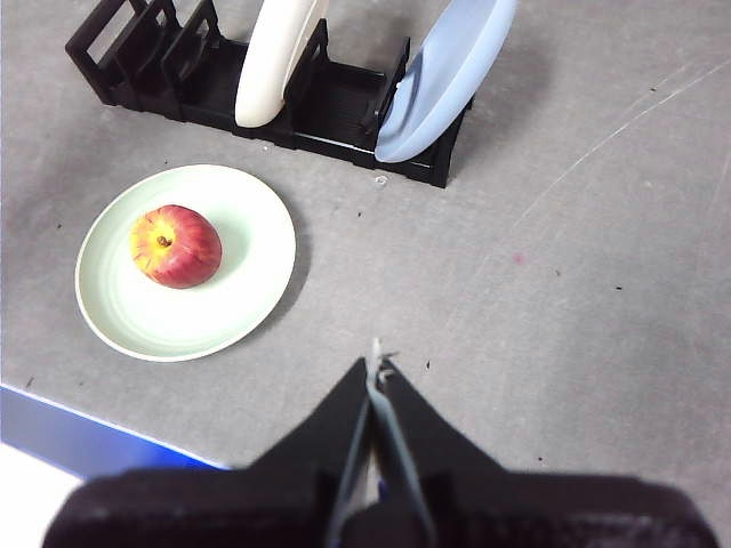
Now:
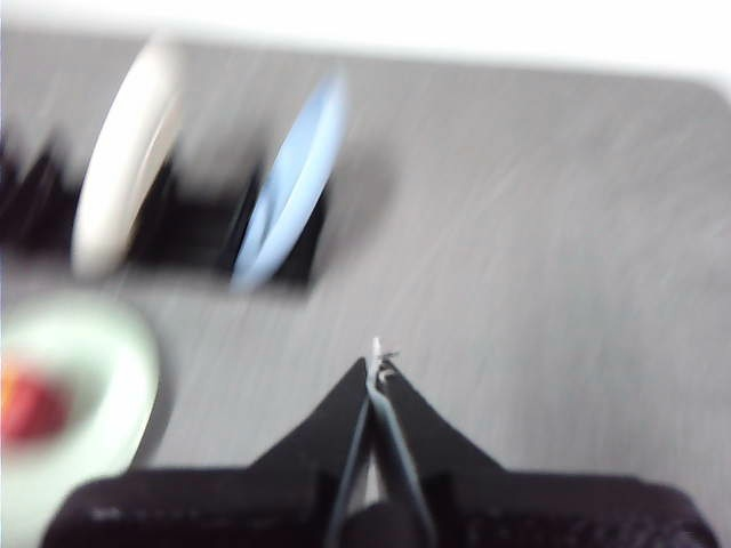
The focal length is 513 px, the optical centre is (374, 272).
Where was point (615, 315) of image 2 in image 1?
out of view
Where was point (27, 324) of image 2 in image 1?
[185, 172]
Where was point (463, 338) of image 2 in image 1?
[601, 252]
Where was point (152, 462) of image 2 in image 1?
[288, 314]
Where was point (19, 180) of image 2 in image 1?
[181, 25]
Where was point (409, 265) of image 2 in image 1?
[554, 167]
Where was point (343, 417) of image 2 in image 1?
on the gripper
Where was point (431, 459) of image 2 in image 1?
on the gripper
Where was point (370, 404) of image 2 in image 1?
on the gripper
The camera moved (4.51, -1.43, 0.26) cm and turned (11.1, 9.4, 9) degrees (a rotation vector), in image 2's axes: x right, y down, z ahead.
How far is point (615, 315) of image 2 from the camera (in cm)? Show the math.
Match in image 1: out of view, so can't triangulate
Estimated depth: about 52.8 cm
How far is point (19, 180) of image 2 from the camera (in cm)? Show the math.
Match in image 1: (181, 25)
Lens distortion: small
Corrected for the turn = (181, 25) rotated by (-11.1, -9.4, -9) degrees = (65, 163)
Disparity in x = 65 - 19 = 46 px
Pixels from centre = 65 - 374 = -309 px
Depth = (focal length * move right - pixels from centre * move ahead) / disparity = (513 * 4.51 - (-309) * 0.26) / 46 = (2313.63 - (-80.34)) / 46 = 2393.97 / 46 = 52.0 cm
